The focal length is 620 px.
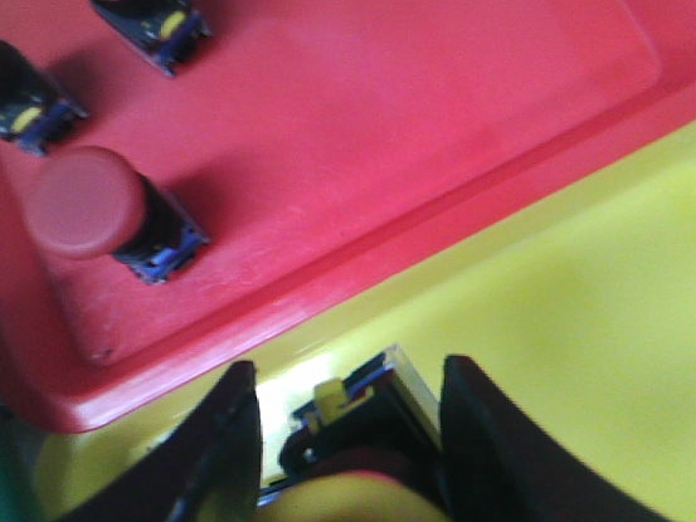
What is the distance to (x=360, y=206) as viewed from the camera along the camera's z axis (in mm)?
275

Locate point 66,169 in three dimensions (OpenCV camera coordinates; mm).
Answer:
(-93, -30, 205)

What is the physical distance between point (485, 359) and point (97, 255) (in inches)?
6.23

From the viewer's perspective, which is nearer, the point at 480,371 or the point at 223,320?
the point at 480,371

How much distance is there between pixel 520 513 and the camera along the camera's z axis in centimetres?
7.1

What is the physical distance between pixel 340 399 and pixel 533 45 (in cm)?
21.7

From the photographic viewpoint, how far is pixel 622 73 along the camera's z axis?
0.902 ft

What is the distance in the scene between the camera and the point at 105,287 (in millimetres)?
276

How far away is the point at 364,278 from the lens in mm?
241

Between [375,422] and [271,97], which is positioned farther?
[271,97]

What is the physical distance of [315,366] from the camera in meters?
0.267

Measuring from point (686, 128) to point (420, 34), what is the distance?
120 millimetres

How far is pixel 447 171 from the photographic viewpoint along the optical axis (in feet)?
0.902

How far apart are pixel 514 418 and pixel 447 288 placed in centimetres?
18.0

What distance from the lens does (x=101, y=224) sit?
202 mm

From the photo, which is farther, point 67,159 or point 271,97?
point 271,97

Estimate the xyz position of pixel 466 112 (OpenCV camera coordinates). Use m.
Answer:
(0.053, -0.067, 0.278)

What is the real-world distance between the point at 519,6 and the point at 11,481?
0.912 feet

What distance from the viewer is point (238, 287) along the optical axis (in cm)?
27.3

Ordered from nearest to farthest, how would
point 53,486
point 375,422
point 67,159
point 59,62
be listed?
point 375,422 < point 67,159 < point 53,486 < point 59,62

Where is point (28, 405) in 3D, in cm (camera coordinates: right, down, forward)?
(-12.1, 5.4, 23.8)

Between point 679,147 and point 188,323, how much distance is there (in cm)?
22.1

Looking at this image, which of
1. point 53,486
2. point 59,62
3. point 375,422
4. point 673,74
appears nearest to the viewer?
point 375,422
